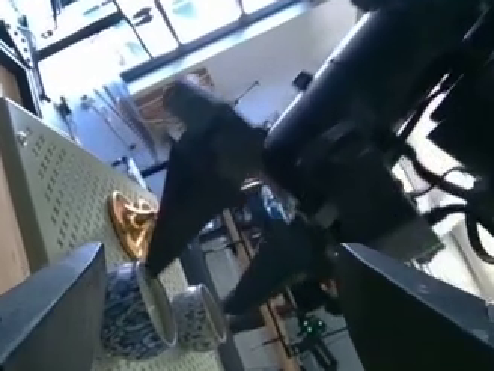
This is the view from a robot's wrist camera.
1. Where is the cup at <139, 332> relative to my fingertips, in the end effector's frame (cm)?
In the end effector's frame, the offset from the fingertips to the cup at <139, 332> is 4.0 cm to the left, 14.1 cm down and 15.4 cm forward.
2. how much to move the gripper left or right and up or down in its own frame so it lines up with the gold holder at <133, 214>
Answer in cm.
It's 5.8 cm to the left and 13.0 cm down in the gripper's frame.
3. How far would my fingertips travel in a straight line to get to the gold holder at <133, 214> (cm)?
About 33.5 cm from the gold holder.
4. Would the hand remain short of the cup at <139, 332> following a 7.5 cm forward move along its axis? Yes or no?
yes
